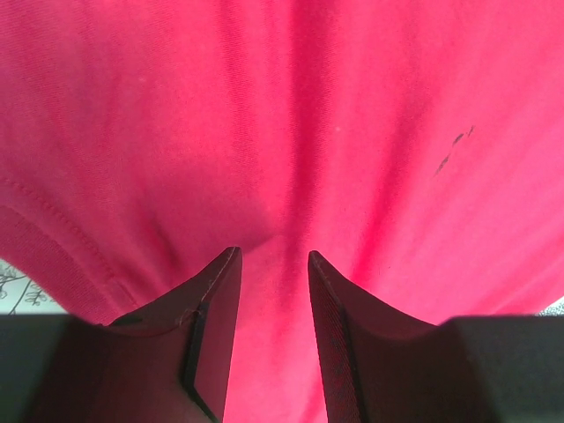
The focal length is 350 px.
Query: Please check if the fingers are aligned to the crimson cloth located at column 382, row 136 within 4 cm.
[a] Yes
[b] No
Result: b
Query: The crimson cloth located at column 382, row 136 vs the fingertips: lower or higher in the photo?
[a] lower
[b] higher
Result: b
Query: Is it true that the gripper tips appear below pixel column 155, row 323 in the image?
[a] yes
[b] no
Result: b
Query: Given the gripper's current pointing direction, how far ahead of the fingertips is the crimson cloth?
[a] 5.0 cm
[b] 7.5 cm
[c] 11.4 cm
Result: a
